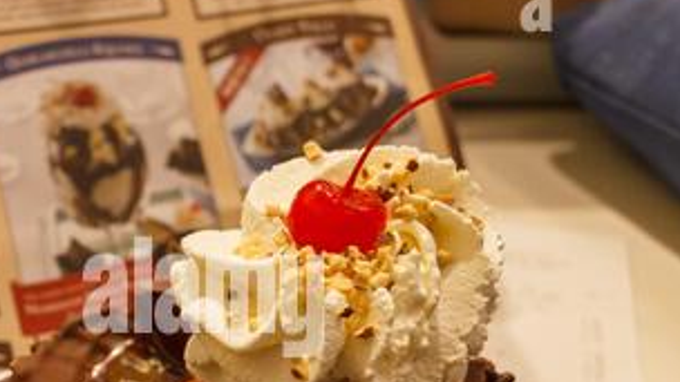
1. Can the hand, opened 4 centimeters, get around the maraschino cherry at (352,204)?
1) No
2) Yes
2) Yes
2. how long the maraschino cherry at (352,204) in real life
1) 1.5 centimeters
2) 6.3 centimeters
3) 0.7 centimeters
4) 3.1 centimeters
2) 6.3 centimeters
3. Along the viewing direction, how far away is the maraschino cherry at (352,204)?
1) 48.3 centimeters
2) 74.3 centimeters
1) 48.3 centimeters
